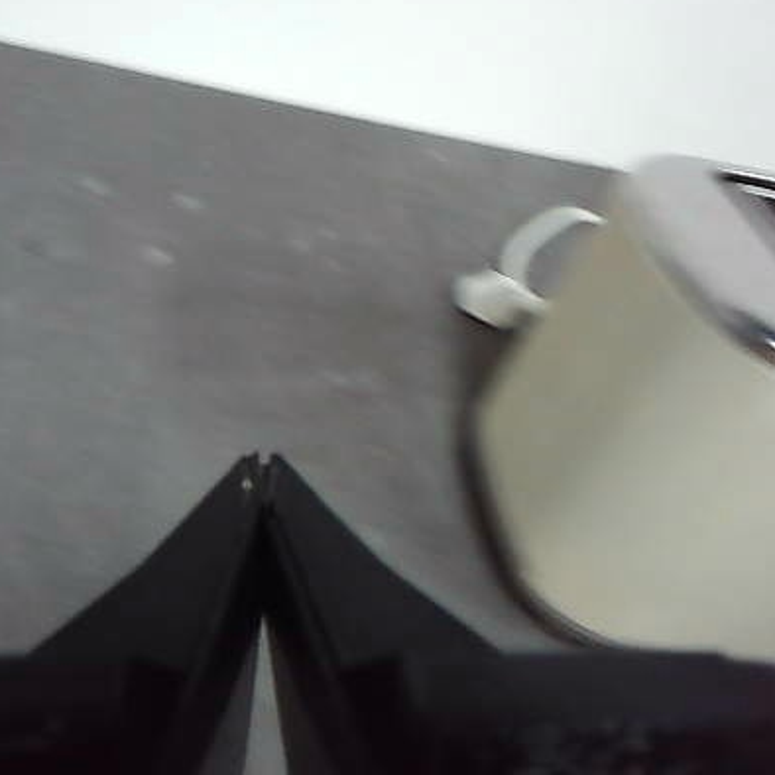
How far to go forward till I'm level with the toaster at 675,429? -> Estimated 174 millimetres.
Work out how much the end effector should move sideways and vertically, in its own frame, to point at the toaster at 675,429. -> You'd move 150 millimetres to the right and 85 millimetres down.
